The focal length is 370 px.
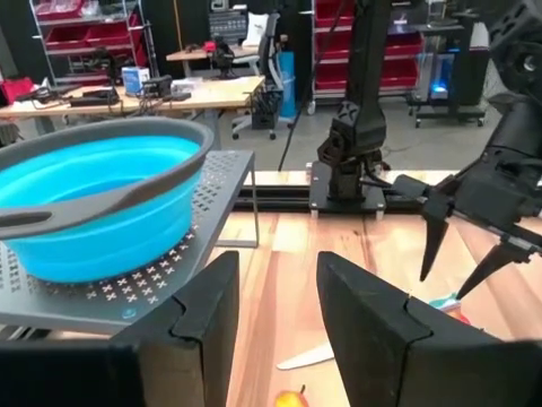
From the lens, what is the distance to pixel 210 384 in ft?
0.219

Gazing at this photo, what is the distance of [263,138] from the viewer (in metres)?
3.597

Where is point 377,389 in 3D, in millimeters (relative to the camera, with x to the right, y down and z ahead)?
(20, 35, 70)

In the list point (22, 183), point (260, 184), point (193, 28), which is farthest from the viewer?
point (193, 28)

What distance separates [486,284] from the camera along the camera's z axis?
18.45 inches

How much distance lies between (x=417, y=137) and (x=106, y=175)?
3434mm

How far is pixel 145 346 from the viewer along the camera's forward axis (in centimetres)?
3.6

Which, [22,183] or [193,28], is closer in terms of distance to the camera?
[22,183]

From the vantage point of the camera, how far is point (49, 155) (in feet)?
1.093

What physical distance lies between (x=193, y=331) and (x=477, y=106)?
4.331 metres

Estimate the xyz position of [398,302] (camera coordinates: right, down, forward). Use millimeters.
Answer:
(25, 19, 73)

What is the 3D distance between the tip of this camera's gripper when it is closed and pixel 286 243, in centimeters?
46.3

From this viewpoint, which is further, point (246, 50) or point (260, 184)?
point (246, 50)

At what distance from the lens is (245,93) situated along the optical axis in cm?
196.6

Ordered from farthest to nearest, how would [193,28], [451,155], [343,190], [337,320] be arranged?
[193,28] > [451,155] > [343,190] > [337,320]

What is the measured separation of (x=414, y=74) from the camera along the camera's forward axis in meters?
4.175

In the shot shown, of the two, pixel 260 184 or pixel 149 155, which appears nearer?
pixel 149 155

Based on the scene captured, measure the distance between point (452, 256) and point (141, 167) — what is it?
429mm

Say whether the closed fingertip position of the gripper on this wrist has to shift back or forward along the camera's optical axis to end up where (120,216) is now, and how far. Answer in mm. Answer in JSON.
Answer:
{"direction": "forward", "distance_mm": 108}

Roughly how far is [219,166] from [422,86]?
13.058 feet

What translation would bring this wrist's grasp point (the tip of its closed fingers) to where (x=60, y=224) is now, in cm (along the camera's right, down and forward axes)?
(-10.9, -1.0, 6.7)

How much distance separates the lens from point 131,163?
35.7 cm

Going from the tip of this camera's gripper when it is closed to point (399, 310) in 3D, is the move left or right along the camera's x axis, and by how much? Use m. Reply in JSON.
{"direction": "right", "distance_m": 0.021}

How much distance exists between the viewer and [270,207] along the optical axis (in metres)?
0.662

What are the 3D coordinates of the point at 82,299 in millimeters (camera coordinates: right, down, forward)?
(-132, 67, 246)

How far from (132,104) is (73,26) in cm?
324.0

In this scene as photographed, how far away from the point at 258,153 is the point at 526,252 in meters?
2.974
